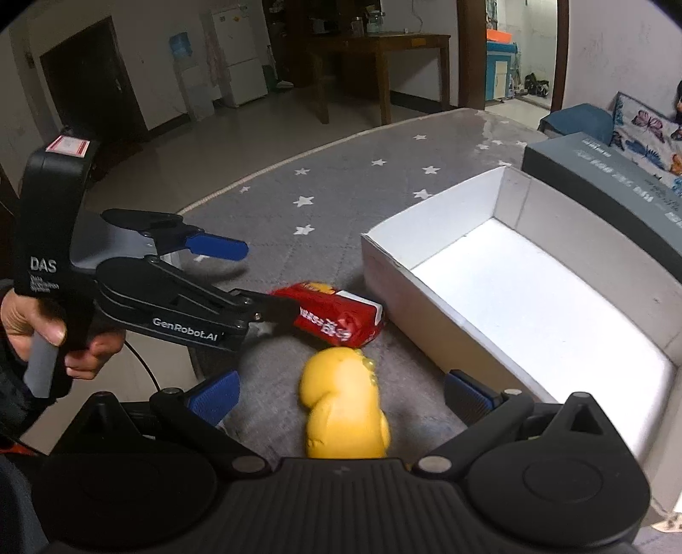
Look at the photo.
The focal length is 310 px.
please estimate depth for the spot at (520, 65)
Approx. 245.4 centimeters.
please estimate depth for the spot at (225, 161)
Approx. 215.7 centimeters.
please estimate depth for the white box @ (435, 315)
Approx. 18.1 centimeters.
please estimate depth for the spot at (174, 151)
Approx. 267.7 centimeters.
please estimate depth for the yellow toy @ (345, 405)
Approx. 15.7 centimeters.
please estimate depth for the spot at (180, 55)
Approx. 268.1 centimeters.
